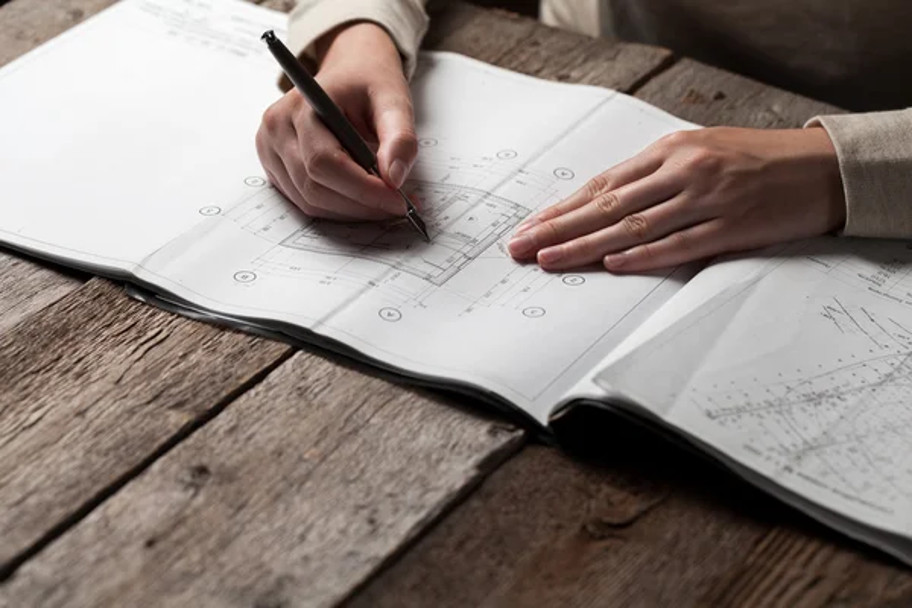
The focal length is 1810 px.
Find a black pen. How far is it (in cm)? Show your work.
Pixel: (335, 119)
Edge pixels: (265, 34), (429, 242)
Size in the image = √((429 - 265)² + (242 - 34)²) = 265 px
Real size ≈ 13.5 cm
Depth = focal length × real size / size in the image = 1810 × 13.5 / 265 = 92.2 cm
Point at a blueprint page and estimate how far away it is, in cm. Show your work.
Pixel: (464, 259)
Edge pixels: (140, 277), (687, 126)
Size in the image = √((687 - 140)² + (277 - 126)²) = 567 px
Real size ≈ 28.0 cm
Depth = focal length × real size / size in the image = 1810 × 28.0 / 567 = 89.4 cm
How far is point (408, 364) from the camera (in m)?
0.83
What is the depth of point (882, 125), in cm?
89.8
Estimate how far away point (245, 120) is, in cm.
101.3
